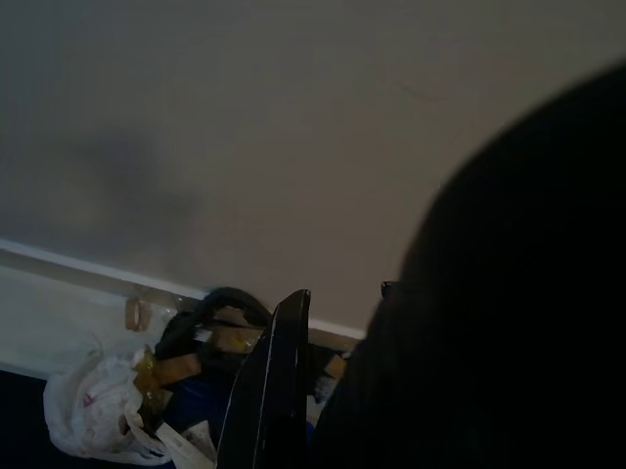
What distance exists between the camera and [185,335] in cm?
71.2

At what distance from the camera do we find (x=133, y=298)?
0.754 metres

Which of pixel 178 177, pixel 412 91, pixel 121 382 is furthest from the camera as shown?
pixel 121 382

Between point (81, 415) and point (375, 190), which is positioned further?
point (81, 415)

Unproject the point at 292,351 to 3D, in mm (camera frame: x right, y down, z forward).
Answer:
(-5, 28, 87)

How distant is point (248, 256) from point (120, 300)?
1.254 feet

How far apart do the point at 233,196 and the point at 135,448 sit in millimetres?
406

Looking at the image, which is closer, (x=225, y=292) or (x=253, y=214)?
(x=253, y=214)

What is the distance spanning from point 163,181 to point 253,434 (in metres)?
0.416

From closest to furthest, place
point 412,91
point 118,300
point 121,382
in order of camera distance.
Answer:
point 412,91
point 121,382
point 118,300

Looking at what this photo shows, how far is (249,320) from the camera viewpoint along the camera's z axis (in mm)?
646

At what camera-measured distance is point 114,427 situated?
57.5 cm

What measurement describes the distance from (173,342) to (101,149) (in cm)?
40.7

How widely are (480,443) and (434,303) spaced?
48mm

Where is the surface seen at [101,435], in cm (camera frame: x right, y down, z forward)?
(-31.3, 31.0, 56.9)

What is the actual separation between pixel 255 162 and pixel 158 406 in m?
0.483

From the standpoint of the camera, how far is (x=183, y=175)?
43.1 cm

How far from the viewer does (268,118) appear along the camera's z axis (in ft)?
1.145

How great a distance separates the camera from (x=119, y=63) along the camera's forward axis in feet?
1.114

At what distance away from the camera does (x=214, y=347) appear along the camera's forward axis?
29.12 inches

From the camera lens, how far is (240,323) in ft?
2.314

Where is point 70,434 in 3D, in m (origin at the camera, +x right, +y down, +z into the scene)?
(-0.352, 0.304, 0.560)

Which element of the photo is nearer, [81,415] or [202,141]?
[202,141]
